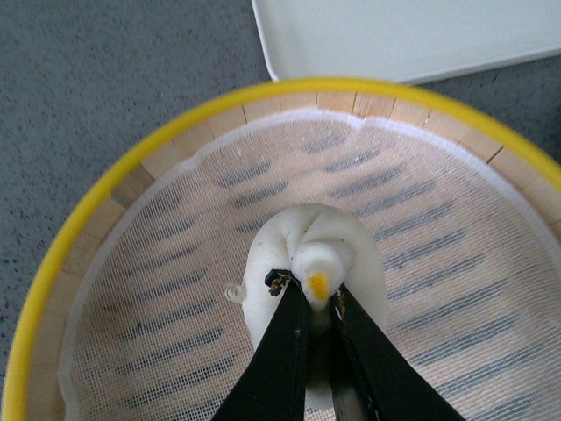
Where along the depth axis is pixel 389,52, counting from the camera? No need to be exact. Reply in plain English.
From the lens, pixel 389,52 is about 240 mm away.
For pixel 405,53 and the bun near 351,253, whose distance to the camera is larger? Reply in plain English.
Of pixel 405,53 and the bun near 351,253, the camera is farther from pixel 405,53.
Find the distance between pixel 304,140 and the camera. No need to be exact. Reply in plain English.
The distance between the lens and pixel 304,140 is 177 mm.
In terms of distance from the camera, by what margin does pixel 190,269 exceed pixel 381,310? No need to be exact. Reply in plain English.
From the viewpoint, pixel 190,269 is farther than pixel 381,310 by approximately 66 mm.
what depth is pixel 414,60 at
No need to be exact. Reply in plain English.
The range from the camera to pixel 414,60 is 236 mm.
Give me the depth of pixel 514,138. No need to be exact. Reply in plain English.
The distance between the lens and pixel 514,138 is 141 mm.
